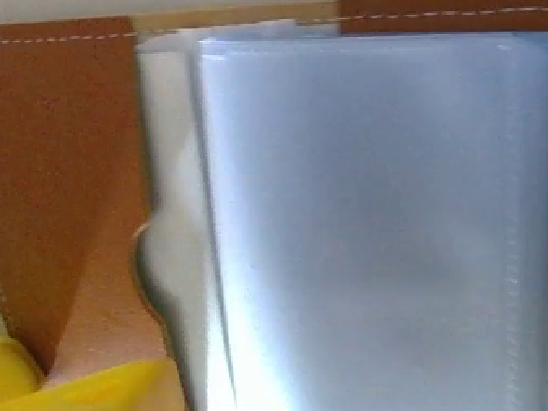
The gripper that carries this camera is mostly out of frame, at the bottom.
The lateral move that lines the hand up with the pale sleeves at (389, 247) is 0.2 centimetres right.
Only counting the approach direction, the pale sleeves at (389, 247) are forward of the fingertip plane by 1.3 centimetres.
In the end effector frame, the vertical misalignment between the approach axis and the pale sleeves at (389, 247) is 1.6 centimetres up.
